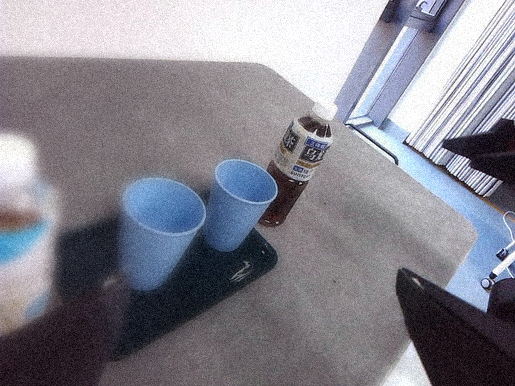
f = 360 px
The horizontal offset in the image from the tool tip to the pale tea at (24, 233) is 145 mm to the left.
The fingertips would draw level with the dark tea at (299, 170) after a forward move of 393 mm.
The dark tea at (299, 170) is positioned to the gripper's right.
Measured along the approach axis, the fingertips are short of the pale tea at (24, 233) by 94 mm.
